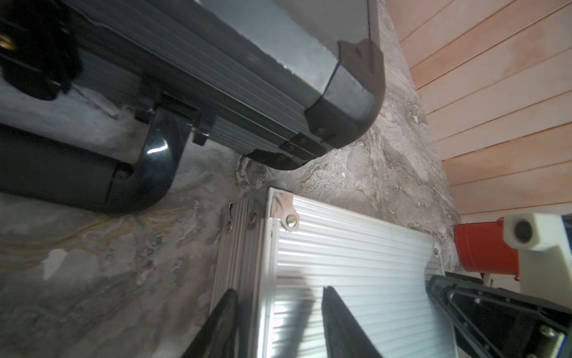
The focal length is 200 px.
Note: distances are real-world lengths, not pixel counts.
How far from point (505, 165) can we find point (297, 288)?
0.598 meters

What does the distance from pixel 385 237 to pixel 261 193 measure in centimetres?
9.9

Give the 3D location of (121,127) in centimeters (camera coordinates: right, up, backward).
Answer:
(-9.6, 3.2, -12.1)

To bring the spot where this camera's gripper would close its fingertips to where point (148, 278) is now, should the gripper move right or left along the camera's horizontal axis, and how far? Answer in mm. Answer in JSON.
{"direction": "left", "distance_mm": 74}

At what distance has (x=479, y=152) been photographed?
0.463 meters

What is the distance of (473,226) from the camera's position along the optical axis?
0.398 meters

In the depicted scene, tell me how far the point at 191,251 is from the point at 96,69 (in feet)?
0.329

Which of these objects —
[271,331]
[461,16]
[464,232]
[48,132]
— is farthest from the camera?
[461,16]

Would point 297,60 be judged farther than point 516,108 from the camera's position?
No

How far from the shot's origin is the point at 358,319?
0.111m

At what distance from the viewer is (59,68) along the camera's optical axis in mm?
86

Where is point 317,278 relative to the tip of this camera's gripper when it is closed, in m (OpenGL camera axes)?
(0.018, 0.007, -0.004)

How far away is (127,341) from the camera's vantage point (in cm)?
10.2

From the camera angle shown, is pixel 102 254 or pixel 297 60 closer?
pixel 297 60

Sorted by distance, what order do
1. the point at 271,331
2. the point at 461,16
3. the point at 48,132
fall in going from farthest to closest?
the point at 461,16 → the point at 48,132 → the point at 271,331

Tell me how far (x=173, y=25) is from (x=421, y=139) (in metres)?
0.477

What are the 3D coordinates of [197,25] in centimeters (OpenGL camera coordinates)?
(-2.9, 5.2, -7.0)

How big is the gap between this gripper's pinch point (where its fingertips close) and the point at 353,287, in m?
0.045

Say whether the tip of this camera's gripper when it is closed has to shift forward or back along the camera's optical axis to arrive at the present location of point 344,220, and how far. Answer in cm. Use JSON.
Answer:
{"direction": "forward", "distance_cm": 2.3}

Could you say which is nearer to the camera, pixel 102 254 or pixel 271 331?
pixel 271 331

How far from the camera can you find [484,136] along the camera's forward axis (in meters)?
0.452

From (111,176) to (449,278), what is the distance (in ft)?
0.800

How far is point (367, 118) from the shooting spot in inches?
4.26

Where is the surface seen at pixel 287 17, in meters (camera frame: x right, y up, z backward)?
(0.003, 0.059, -0.077)

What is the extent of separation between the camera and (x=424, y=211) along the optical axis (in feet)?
1.130

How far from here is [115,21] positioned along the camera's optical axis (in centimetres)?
7.1

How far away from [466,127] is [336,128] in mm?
549
